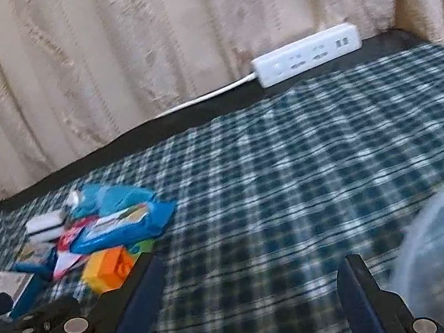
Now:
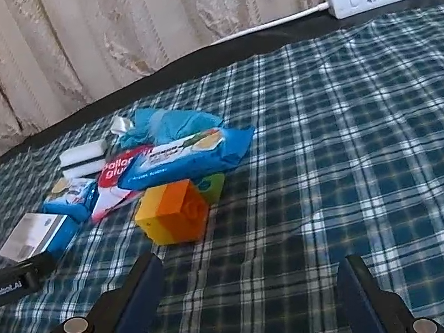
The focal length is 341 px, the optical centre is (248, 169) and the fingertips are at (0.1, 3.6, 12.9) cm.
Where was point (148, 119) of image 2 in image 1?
[95, 193]
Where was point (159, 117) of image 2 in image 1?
[103, 192]
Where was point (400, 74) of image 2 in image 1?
[304, 142]
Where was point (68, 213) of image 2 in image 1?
[35, 272]
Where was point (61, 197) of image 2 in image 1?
[28, 259]
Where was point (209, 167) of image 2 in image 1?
[137, 236]
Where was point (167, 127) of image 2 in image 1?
[108, 201]
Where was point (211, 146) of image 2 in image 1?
[138, 219]
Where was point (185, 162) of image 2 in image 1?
[119, 232]
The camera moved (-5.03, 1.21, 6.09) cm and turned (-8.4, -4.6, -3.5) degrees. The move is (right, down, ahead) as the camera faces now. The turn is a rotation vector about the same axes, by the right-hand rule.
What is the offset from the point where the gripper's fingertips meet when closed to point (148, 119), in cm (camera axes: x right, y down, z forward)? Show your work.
In image 1: (95, 193)
Lens distortion: too large to triangulate
Estimated depth ≈ 31.7 cm
Right of the camera ≈ -9.7 cm
Down from the camera ≈ -4.9 cm
Offset = (right, down, depth) - fingertips = (-9.7, -4.9, 31.7) - (0.1, 3.6, 12.9) = (-9.8, -8.5, 18.8) cm
Would the fingertips close on that exact spot? no
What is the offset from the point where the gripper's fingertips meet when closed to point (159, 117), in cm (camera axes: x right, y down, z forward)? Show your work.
In image 1: (103, 192)
Lens distortion: too large to triangulate
Estimated depth ≈ 31.2 cm
Right of the camera ≈ -8.4 cm
Down from the camera ≈ -4.9 cm
Offset = (right, down, depth) - fingertips = (-8.4, -4.9, 31.2) - (0.1, 3.6, 12.9) = (-8.5, -8.5, 18.3) cm
Would the fingertips close on that exact spot? no
